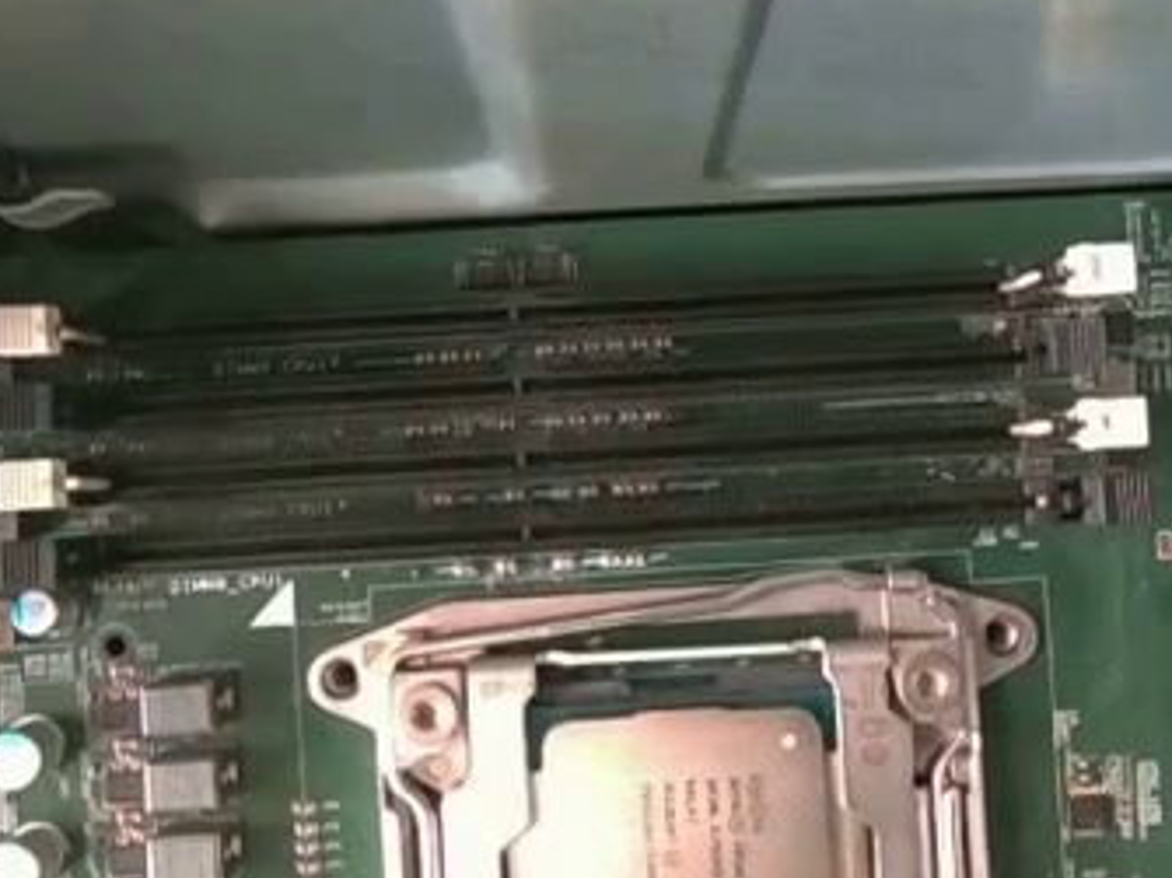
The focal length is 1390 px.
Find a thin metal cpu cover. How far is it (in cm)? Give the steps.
Pixel: (558, 876)
Endpoints: (386, 857), (983, 820)
Apparent size = √((983 − 386)² + (857 − 820)²) = 598 px
True size ≈ 8.3 cm
Depth = focal length × true size / apparent size = 1390 × 8.3 / 598 = 19.3 cm
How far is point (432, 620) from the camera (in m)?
0.196
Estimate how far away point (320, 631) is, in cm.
19.6
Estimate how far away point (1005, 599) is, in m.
0.199
